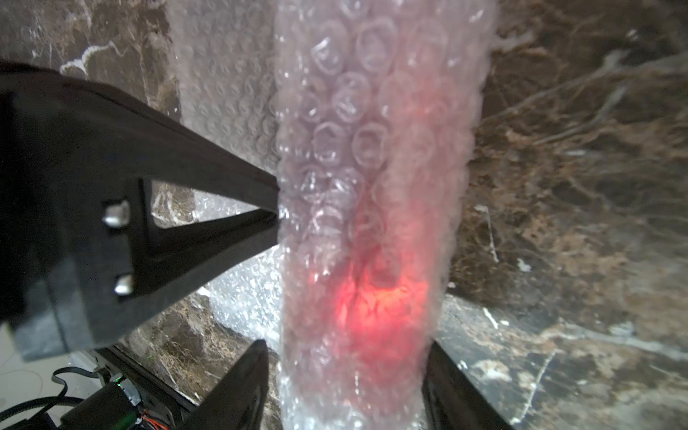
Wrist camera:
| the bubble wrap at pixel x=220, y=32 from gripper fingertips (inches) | 6 |
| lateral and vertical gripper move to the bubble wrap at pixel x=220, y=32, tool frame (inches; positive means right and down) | (-3, -4) |
